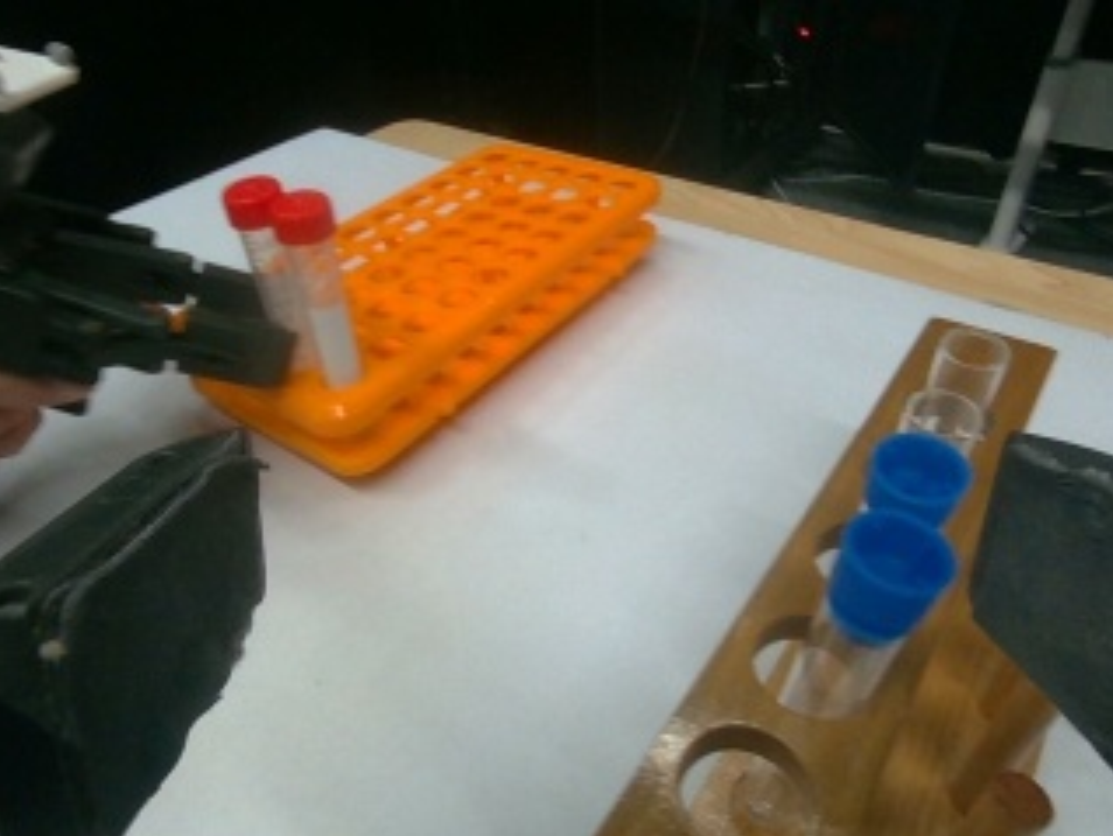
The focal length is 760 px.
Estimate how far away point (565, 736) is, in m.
0.23
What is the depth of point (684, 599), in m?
0.26
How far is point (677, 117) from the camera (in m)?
1.57
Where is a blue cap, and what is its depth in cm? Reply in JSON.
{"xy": [897, 557], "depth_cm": 12.0}
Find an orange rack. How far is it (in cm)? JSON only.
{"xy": [491, 250], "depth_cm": 37.3}
